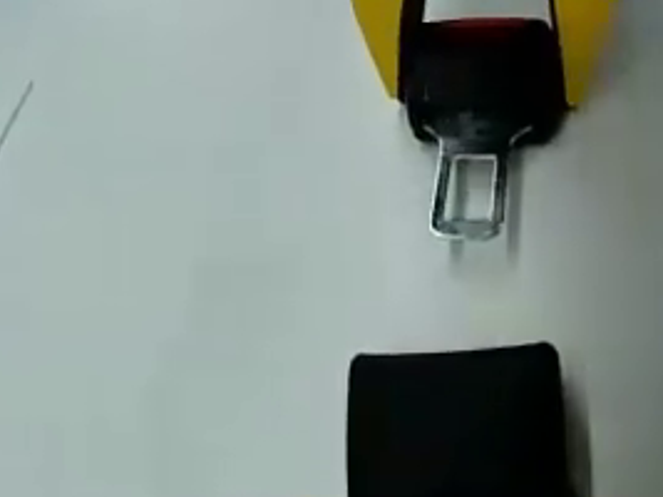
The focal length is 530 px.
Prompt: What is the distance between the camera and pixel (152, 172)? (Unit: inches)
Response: 9.1in

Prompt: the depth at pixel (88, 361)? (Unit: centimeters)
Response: 19.5cm

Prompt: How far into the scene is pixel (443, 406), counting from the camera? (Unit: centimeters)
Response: 10.8cm

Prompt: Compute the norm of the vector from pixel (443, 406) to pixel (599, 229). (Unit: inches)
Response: 3.1in

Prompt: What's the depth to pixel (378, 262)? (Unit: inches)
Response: 6.6in

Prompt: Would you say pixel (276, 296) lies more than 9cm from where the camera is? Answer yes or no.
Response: yes

